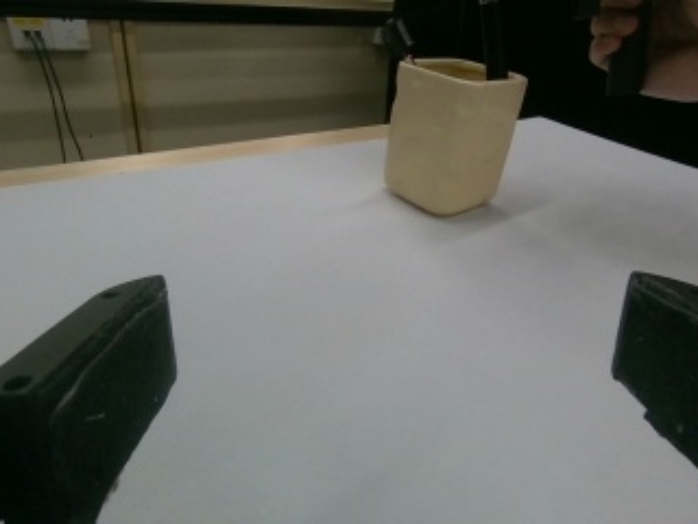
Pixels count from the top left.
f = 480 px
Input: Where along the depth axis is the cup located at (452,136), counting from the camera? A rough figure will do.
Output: 35 centimeters
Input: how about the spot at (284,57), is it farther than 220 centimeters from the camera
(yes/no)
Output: No
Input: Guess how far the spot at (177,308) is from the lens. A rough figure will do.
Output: 26 centimeters
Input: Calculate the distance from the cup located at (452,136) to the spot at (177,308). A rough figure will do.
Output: 23 centimeters
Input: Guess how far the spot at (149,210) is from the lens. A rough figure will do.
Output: 35 centimeters
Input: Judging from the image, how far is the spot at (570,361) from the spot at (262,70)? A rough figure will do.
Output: 154 centimeters
